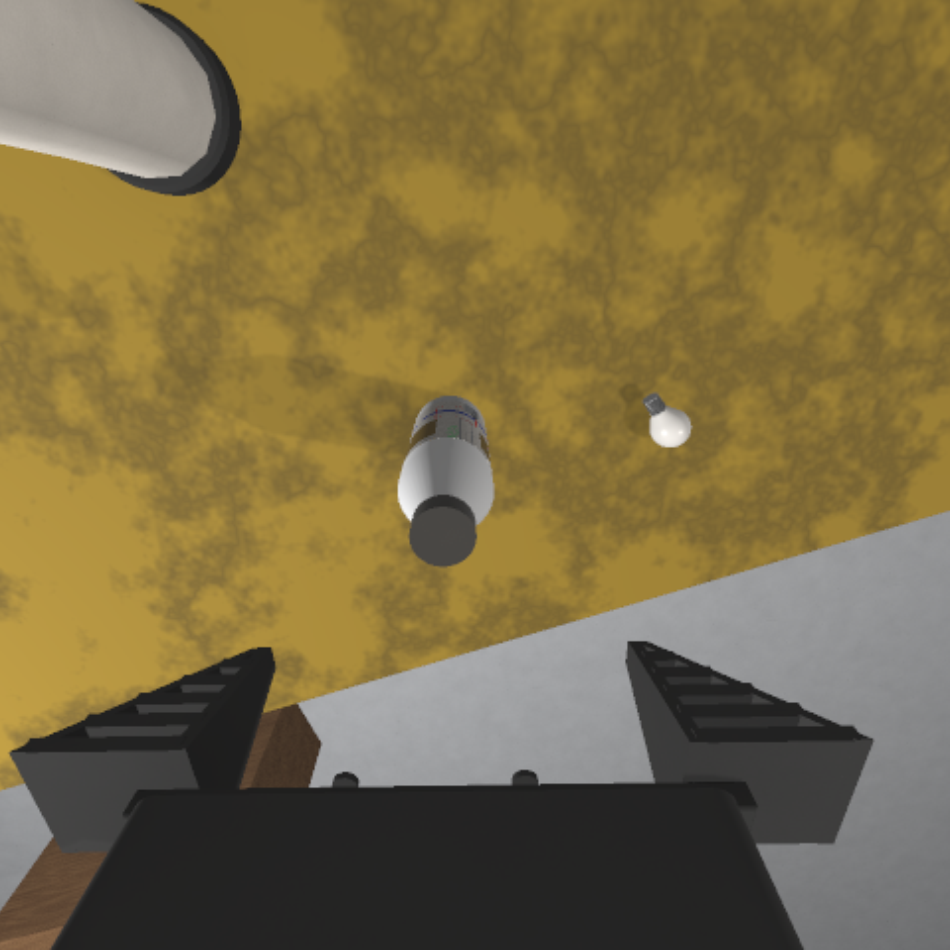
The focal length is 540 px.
**my fingertips and the bulb, less than 20 centimeters apart?
(a) Yes (b) No**
(b)

**The point at (850, 157) relative to the end effector axis, up/down, as seen from the wrist camera?
(a) 15.2 centimeters up (b) 15.2 centimeters down**
(a)

**Where does the point at (850, 157) sit, left or right, with respect to the gripper?
(a) right (b) left**
(a)

**Given the gripper's current pointing direction, how far ahead of the fingertips is the point at (828, 190)?
(a) 16.9 centimeters (b) 10.8 centimeters (c) 41.8 centimeters (d) 26.6 centimeters**
(d)

**How far is the bottle laterally from where the fingertips are, in centimetres?**
0.7 centimeters left

**how much further does the gripper need to advance to be level with the bottle
(a) 11.7 centimeters (b) 6.6 centimeters**
(a)

**The point at (850, 157) — depth?
(a) 57.4 centimeters (b) 33.2 centimeters**
(b)

